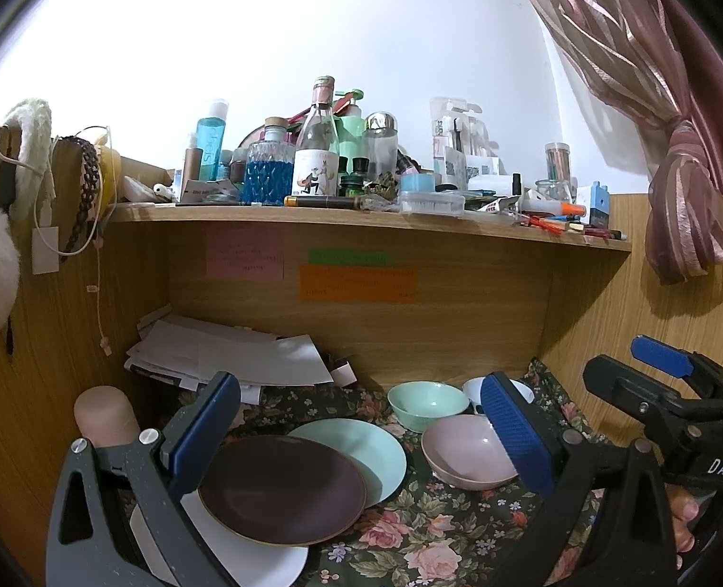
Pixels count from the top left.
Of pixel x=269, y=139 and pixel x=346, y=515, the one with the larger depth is pixel x=269, y=139.
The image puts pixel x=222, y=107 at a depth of 32.5cm.
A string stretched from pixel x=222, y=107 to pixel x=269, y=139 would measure 12.9cm.
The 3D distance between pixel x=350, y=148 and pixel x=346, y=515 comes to 46.8cm.
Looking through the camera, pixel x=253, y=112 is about 43.6cm away.
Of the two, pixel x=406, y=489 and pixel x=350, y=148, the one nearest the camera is pixel x=406, y=489.
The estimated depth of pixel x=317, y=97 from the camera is 28.4cm.
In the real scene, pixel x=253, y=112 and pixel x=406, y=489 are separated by 65.5cm, point to point.
